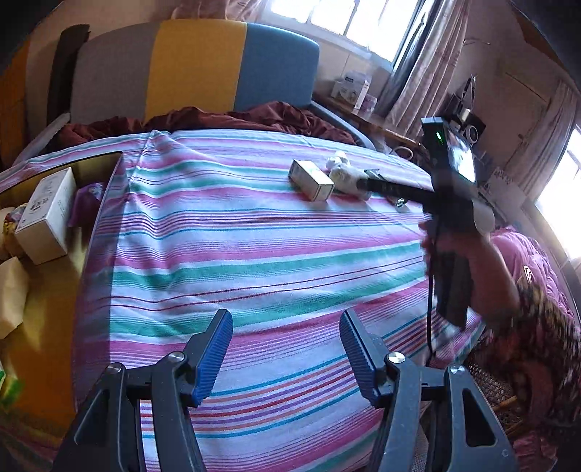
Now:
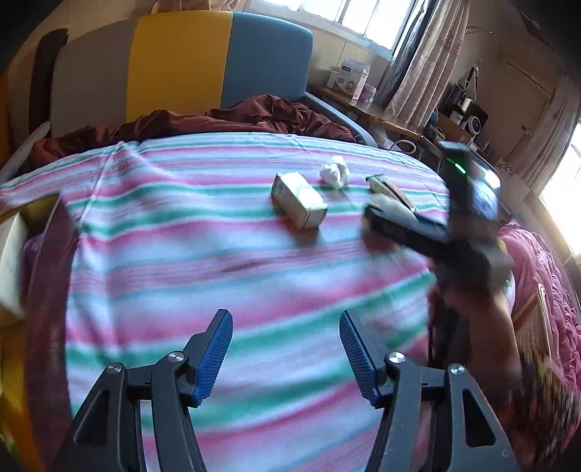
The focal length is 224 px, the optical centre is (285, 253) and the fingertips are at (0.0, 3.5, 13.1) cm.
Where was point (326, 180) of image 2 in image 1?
[331, 171]
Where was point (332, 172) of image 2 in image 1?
[336, 163]
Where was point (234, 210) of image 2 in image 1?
[260, 183]
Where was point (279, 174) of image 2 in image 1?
[296, 160]
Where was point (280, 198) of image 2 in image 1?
[296, 178]
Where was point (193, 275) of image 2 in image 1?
[233, 220]
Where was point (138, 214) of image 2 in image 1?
[181, 180]
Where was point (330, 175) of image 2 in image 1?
[335, 166]
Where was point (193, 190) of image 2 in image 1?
[227, 168]
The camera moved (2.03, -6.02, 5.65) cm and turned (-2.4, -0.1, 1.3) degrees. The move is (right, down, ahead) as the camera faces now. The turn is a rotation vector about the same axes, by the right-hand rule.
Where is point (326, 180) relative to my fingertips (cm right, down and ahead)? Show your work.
Same point in image 1: (331, 171)
Lens distortion: too large to triangulate
Depth ≈ 31.1 cm
Right of the camera ≈ 6.0 cm
Down from the camera ≈ -10.7 cm
From the fingertips = (right, down, depth) - fingertips = (6.0, -10.7, 31.1) - (0.0, 3.5, 13.1) = (6.0, -14.2, 18.0) cm
Is that point where the fingertips would close? no
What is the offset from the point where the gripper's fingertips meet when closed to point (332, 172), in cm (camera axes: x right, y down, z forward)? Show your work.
Same point in image 1: (336, 163)
Lens distortion: too large to triangulate
Depth ≈ 30.3 cm
Right of the camera ≈ 6.8 cm
Down from the camera ≈ -11.7 cm
From the fingertips = (right, down, depth) - fingertips = (6.8, -11.7, 30.3) - (0.0, 3.5, 13.1) = (6.8, -15.2, 17.2) cm
Is that point where the fingertips would close? no
